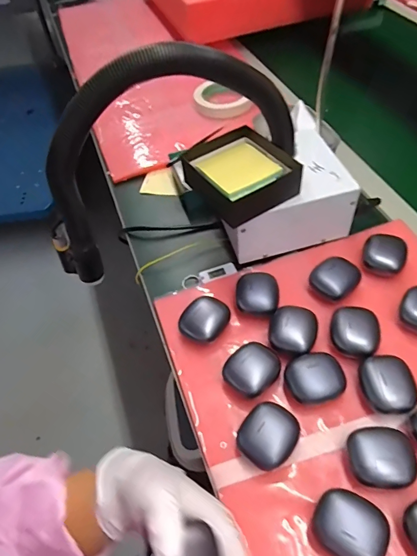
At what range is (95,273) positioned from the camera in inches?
21.11

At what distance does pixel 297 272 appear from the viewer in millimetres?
488

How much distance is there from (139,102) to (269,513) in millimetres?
711

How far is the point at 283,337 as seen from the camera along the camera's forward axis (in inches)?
16.83

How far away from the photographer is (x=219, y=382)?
1.398 ft

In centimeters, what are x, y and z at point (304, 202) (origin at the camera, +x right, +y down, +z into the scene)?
(11.3, -8.8, 47.3)

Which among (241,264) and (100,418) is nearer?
(241,264)

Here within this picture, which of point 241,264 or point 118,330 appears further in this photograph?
point 118,330

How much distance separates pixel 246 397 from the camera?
0.407 metres

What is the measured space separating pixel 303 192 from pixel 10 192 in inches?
56.60

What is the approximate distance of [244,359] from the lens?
1.347ft

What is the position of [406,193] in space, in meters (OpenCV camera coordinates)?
(0.502, -0.215, 1.029)

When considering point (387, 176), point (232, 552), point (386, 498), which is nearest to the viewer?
point (232, 552)

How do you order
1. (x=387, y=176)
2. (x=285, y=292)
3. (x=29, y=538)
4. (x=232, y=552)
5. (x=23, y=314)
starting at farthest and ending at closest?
(x=23, y=314) → (x=387, y=176) → (x=285, y=292) → (x=29, y=538) → (x=232, y=552)

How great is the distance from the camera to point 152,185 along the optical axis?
649 mm

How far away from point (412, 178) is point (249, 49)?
0.508m

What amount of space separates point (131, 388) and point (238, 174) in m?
0.974

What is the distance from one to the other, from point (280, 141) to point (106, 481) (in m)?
0.390

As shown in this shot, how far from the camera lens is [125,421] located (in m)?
1.256

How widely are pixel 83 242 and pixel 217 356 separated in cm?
21.2

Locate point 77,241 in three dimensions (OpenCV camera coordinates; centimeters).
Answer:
(-15.8, -4.4, 48.5)

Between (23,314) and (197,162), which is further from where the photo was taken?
(23,314)

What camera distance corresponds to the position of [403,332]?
0.449 meters
